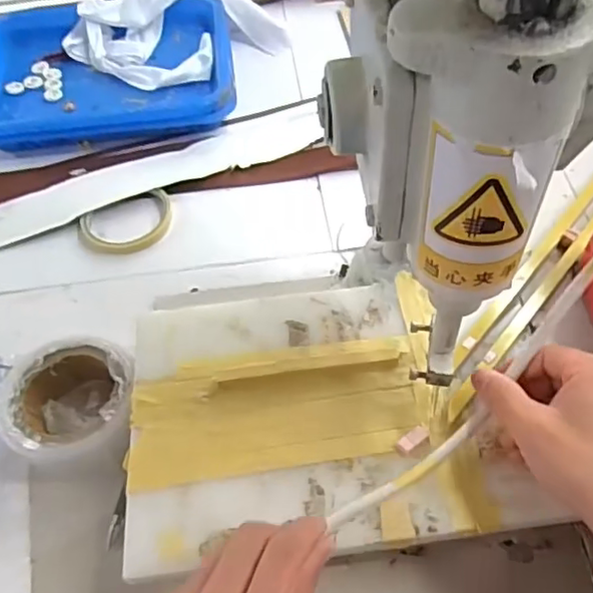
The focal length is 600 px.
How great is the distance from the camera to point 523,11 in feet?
0.640

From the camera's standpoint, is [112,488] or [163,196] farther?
[163,196]

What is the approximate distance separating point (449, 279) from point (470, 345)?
0.492ft

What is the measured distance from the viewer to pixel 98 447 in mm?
435

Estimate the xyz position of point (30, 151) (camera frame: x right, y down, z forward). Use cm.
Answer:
(-27.2, -14.7, 66.1)

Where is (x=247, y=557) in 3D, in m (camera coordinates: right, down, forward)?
(-0.024, 0.133, 0.301)

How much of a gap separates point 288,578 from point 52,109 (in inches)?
23.05

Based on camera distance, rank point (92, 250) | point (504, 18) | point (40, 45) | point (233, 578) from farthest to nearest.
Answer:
point (40, 45), point (92, 250), point (233, 578), point (504, 18)

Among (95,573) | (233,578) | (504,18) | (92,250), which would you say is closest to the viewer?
(504,18)

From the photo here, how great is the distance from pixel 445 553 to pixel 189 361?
9.11 inches

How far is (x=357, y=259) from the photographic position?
52.6cm

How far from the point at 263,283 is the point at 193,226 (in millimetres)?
98

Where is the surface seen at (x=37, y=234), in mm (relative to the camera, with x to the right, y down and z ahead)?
(-243, -56, 601)

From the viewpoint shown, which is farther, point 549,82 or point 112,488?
point 112,488

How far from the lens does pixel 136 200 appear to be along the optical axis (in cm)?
62.6

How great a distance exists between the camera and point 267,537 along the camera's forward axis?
0.309 meters

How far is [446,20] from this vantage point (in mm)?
205

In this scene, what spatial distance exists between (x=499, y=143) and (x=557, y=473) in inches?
7.93

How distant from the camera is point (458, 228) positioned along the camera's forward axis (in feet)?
0.855

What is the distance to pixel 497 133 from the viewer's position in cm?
21.8

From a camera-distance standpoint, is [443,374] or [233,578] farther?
[443,374]

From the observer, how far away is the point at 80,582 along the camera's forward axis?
0.419 m

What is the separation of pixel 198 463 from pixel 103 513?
3.54 inches
